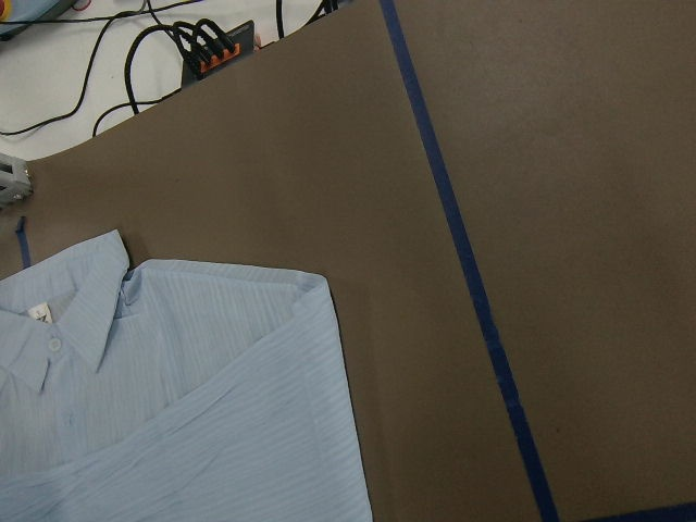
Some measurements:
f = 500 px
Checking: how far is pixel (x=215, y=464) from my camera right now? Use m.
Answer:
Somewhere near 0.382 m.
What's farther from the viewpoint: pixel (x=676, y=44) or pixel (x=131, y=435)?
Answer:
I think pixel (x=131, y=435).
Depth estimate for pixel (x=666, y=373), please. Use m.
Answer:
The camera is 0.291 m from pixel (x=666, y=373).
